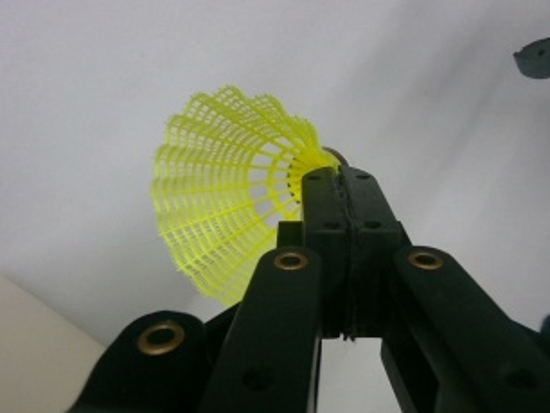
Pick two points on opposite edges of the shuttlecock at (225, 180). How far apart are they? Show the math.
True size ~ 7.8 cm
Edge pixels: (172, 253), (279, 107)
Size in the image = sqrt((279 - 172)**2 + (253 - 107)**2) = 181 px
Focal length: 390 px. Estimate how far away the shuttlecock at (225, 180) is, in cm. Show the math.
Depth = focal length * true size / size in the image = 390 * 7.8 / 181 = 16.8 cm
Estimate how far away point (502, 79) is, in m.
0.31
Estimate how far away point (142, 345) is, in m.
0.06
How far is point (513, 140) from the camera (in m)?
0.30
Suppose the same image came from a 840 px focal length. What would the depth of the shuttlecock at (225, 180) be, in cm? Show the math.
Depth = focal length * true size / size in the image = 840 * 7.8 / 181 = 36.2 cm
